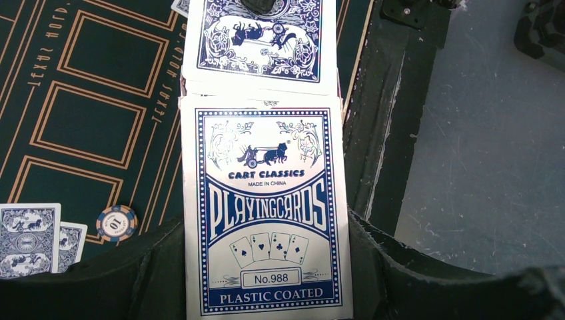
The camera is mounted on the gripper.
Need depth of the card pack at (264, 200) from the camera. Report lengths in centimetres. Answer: about 11.1cm
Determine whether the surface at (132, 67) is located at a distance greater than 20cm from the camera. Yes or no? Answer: yes
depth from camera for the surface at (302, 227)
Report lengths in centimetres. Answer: about 11.1cm
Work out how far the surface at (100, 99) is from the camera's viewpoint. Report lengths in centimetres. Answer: about 34.2cm
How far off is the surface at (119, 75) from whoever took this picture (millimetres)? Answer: about 347mm
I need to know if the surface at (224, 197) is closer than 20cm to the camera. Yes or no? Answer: yes
